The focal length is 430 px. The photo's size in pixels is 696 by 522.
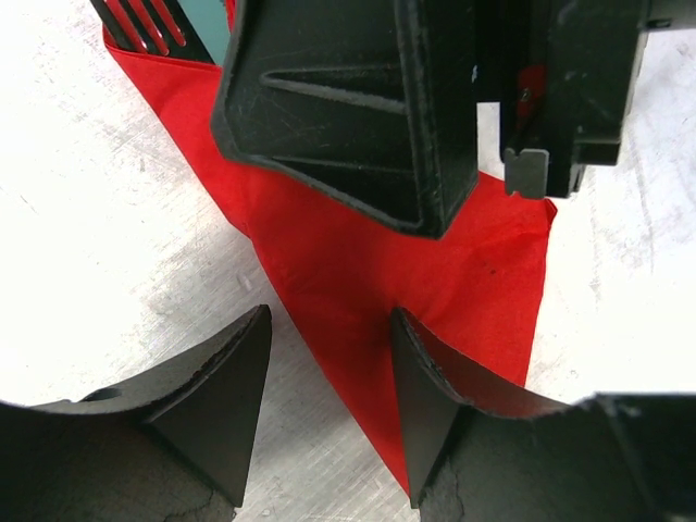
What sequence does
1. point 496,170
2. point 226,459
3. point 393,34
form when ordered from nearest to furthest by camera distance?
point 393,34 < point 226,459 < point 496,170

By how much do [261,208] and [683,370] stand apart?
21.5cm

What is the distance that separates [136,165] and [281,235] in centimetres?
5.3

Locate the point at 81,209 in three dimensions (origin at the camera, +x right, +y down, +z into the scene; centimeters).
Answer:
(-8.5, -1.8, 13.7)

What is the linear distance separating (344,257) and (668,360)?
17.2cm

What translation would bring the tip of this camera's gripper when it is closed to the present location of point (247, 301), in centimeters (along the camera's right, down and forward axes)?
(-3.0, -0.4, 0.2)

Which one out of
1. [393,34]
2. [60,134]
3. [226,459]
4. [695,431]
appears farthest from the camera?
[60,134]

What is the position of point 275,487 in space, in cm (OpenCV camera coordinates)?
(-2.6, 8.3, 15.8)

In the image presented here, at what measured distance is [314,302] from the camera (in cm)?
14.9

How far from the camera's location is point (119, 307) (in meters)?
0.141

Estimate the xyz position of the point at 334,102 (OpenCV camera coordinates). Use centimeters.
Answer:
(-0.2, -3.5, 9.1)

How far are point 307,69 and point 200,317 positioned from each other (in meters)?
0.093

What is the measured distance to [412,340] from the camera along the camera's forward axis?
0.108 m

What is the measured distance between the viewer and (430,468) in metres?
0.081

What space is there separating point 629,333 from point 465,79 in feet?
0.589

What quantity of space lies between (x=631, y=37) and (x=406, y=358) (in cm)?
8.3

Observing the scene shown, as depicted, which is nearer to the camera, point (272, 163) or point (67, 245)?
point (272, 163)

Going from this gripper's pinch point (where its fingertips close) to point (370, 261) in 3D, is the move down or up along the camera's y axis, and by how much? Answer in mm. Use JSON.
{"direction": "up", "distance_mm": 19}

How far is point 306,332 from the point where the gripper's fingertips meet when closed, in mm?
11

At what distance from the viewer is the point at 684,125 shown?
0.197 meters

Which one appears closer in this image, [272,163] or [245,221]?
[272,163]

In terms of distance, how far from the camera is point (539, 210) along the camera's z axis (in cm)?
16.6

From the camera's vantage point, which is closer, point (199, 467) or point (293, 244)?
point (199, 467)

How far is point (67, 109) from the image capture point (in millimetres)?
134

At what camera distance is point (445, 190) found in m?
0.075

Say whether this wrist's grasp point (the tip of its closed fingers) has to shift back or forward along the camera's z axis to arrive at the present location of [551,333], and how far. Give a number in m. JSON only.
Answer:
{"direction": "forward", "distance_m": 0.036}

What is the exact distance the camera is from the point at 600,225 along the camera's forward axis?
0.188m
